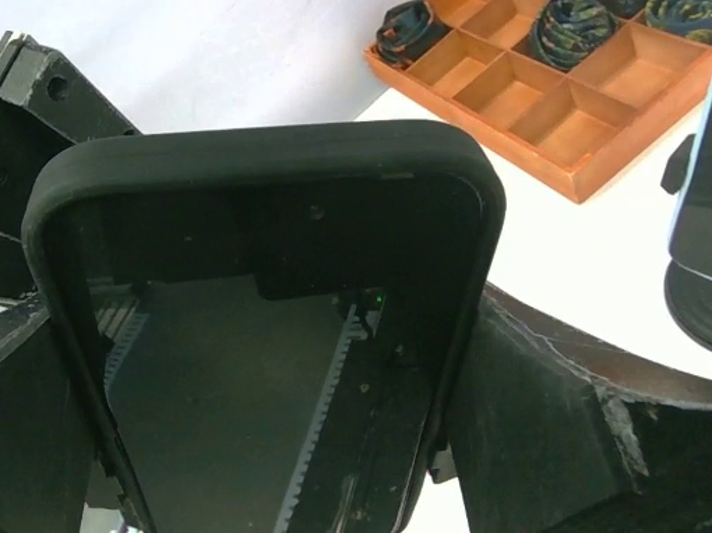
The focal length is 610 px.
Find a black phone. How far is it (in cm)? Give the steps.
Location: (258, 260)
Edges: (62, 327), (469, 327)
Span in the image = 469 − 62 = 407 px
Physical span ≈ 7.2 cm
Distance = focal length × physical span ÷ span in the image = 610 × 7.2 ÷ 407 = 10.8 cm
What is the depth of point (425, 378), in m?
0.117
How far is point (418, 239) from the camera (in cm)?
9.8
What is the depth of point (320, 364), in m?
0.115
